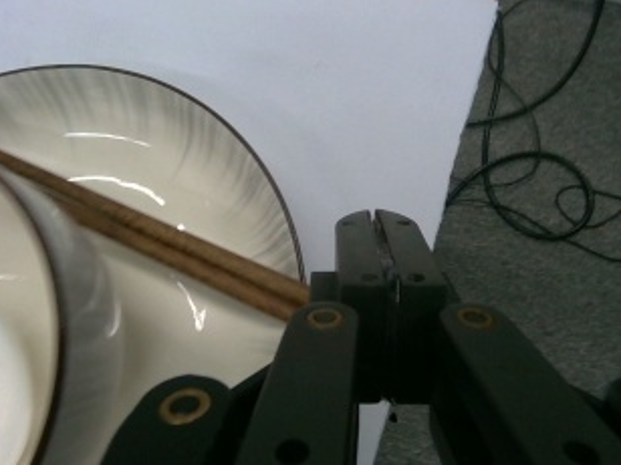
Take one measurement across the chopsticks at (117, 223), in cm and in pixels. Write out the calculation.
Physical size ≈ 1.2 cm
Edges: (111, 237), (126, 206)
Apparent size = √((126 − 111)² + (237 − 206)²) = 34 px
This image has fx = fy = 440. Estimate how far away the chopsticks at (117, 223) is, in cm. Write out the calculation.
Depth = focal length × physical size / apparent size = 440 × 1.2 / 34 = 15.5 cm
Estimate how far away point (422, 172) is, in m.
0.183
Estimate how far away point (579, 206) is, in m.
0.841
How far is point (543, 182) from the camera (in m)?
0.853
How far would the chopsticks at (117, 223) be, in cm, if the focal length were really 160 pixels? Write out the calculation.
Depth = focal length × physical size / apparent size = 160 × 1.2 / 34 = 5.6 cm
